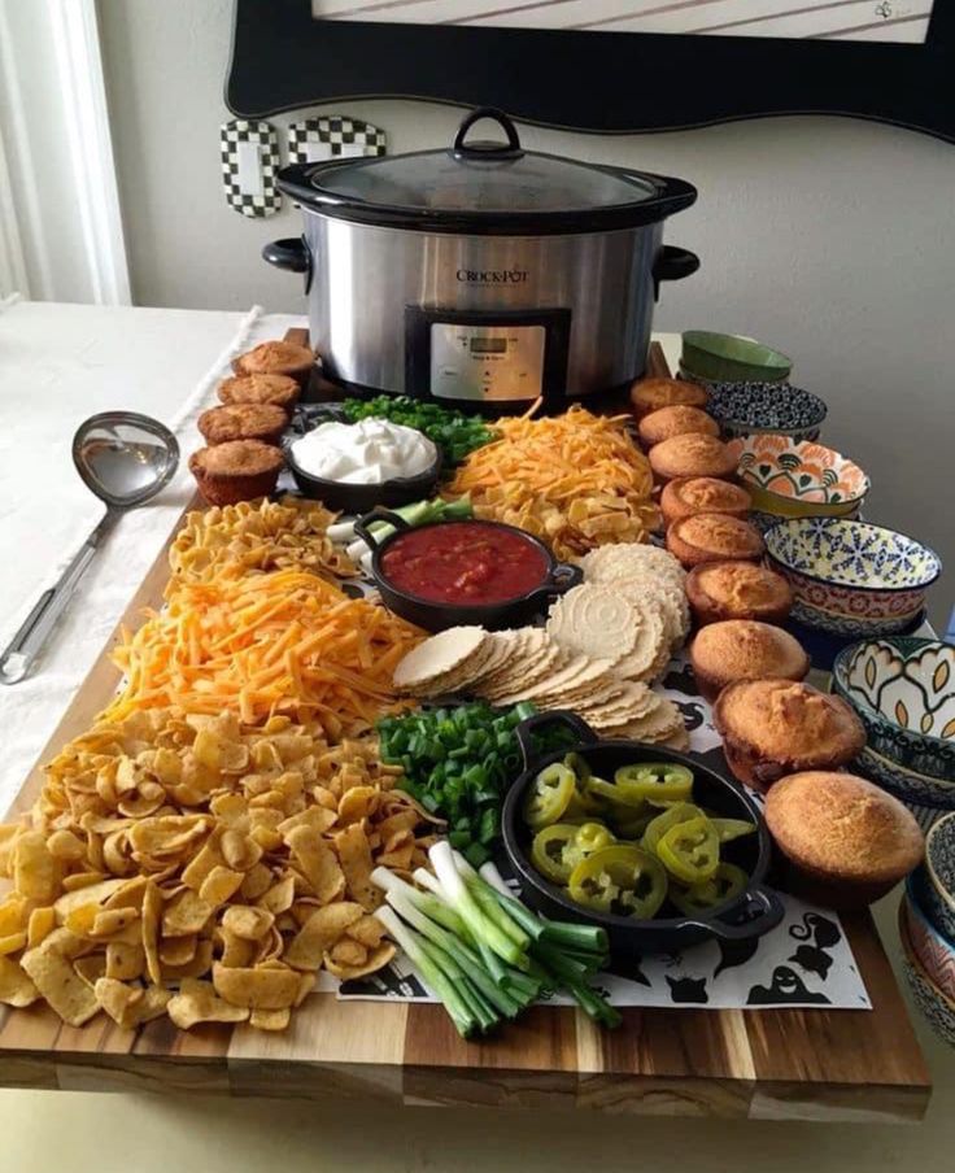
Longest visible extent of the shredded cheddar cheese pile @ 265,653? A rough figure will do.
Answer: around 0.2 m
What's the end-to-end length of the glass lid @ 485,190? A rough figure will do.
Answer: around 0.3 m
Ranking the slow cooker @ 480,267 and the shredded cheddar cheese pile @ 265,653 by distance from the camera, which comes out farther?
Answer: the slow cooker
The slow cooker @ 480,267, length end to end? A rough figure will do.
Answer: around 0.4 m
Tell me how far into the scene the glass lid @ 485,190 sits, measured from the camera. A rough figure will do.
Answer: around 1.4 m
